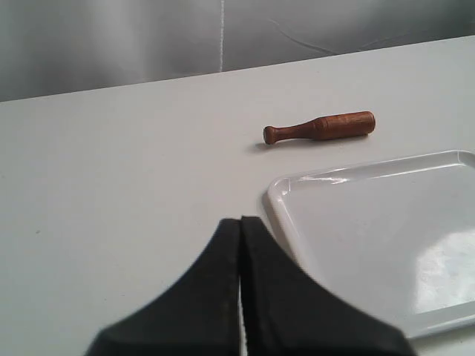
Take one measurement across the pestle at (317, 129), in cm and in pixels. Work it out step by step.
Physical size ≈ 13.2 cm
Endpoints: (263, 136), (375, 122)
Apparent size = √((375 − 263)² + (136 − 122)²) = 113 px
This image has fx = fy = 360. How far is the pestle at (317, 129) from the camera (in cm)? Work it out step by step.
Distance = focal length × physical size / apparent size = 360 × 13.2 / 113 = 42.1 cm
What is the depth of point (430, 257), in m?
0.315
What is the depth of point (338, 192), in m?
0.379
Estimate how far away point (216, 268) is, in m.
0.083
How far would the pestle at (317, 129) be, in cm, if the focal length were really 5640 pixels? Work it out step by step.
Distance = focal length × physical size / apparent size = 5640 × 13.2 / 113 = 658.8 cm
